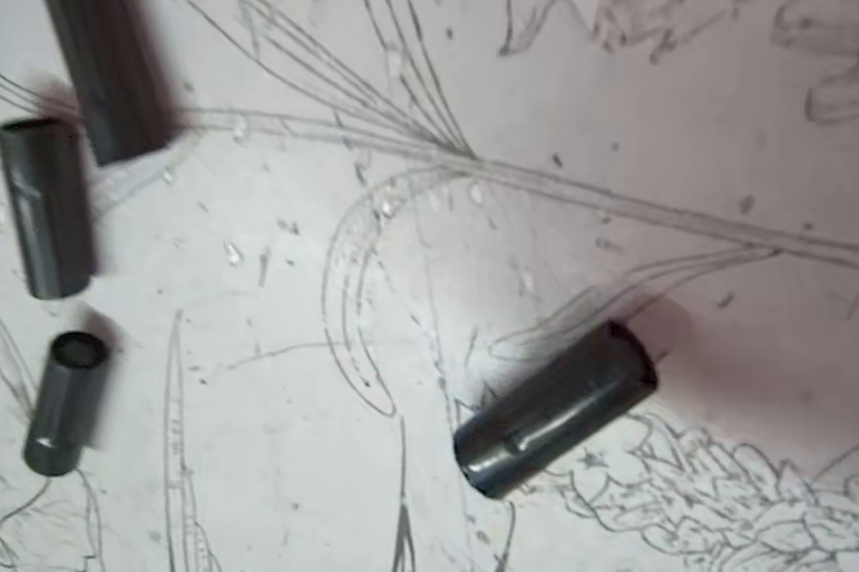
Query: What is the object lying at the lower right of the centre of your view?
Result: A black cylindrical cap
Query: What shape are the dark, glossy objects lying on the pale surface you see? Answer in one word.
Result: Cylinders
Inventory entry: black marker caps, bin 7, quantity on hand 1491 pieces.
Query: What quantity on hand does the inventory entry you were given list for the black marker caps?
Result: 1491 pieces
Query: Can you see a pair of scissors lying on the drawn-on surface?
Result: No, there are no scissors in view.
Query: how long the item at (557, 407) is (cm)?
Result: 3.6
